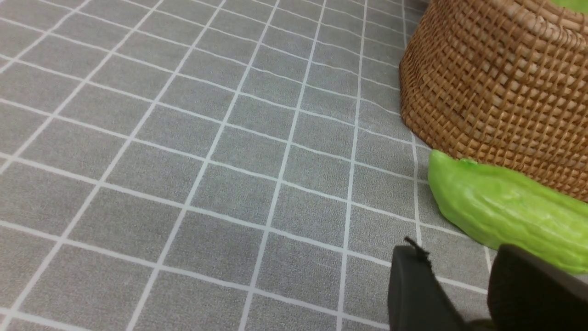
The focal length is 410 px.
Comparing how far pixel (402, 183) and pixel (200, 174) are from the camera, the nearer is pixel (200, 174).
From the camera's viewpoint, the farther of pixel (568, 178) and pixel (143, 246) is pixel (568, 178).
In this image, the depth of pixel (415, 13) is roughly 52.3 centimetres.
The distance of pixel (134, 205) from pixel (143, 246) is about 2.6 centimetres.
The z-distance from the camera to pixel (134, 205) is 22.4 centimetres.
